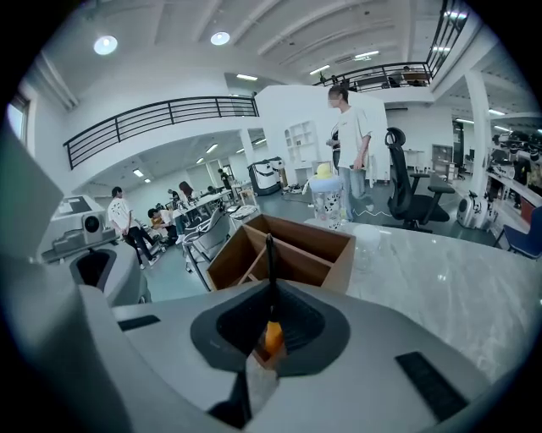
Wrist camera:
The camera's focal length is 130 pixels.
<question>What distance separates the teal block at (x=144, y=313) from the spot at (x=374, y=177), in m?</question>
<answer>Not in the image.</answer>
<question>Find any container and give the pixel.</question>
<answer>(x=292, y=254)</answer>
